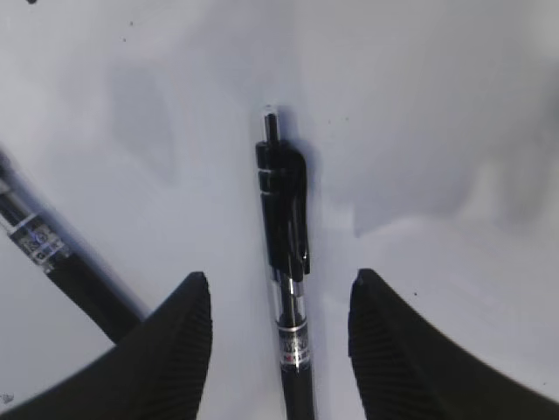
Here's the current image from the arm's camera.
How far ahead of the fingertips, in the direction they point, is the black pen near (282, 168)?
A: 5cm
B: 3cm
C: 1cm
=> B
